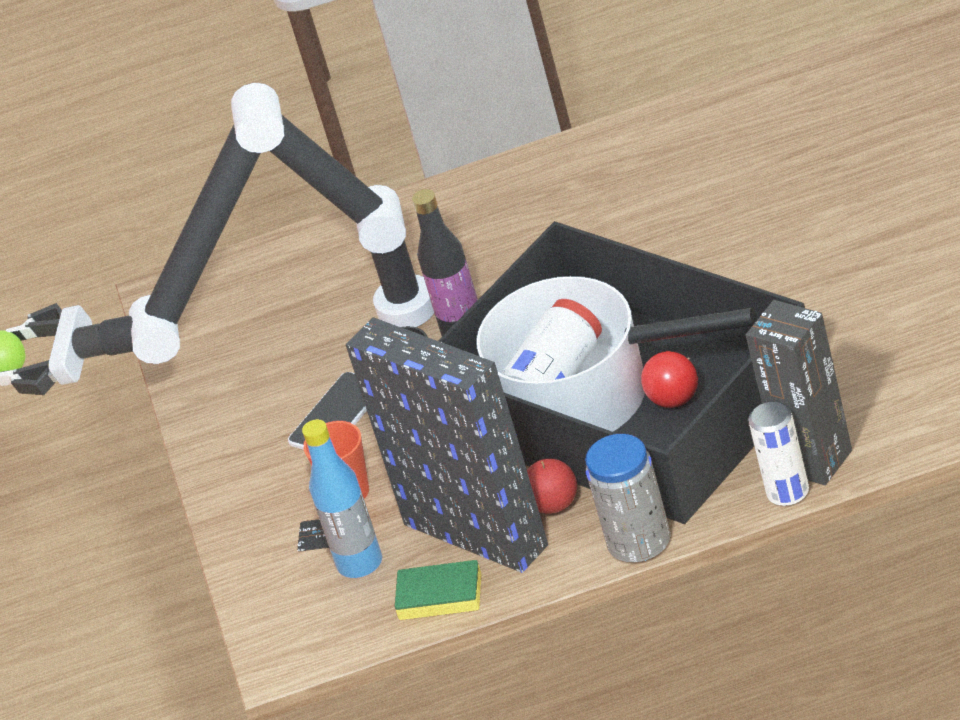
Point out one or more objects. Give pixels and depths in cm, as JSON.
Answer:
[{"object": "bottle", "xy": [442, 263], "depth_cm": 526.2}, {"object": "sponge", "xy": [438, 589], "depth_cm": 498.0}]

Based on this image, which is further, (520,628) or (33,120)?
(33,120)

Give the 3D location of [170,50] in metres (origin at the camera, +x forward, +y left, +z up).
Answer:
(7.471, 0.570, 0.570)

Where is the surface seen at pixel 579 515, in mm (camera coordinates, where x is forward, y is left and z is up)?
(5059, -124, -194)

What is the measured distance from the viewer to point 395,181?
23.077ft

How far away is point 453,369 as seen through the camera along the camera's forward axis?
4835mm

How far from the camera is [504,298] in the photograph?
521.6 centimetres

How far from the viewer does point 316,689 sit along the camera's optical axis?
4946 mm

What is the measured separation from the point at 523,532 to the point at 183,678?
4.533 ft

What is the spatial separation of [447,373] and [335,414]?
0.48 meters

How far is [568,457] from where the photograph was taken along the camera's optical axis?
5073 millimetres

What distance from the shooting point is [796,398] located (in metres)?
4.91

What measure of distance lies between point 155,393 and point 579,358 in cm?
62.2

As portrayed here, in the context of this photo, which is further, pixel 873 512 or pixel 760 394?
pixel 873 512

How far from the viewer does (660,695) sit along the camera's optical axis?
19.635 ft

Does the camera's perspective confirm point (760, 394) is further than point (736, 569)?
No

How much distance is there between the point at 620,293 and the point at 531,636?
3.191 ft

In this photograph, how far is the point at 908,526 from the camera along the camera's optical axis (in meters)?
6.13
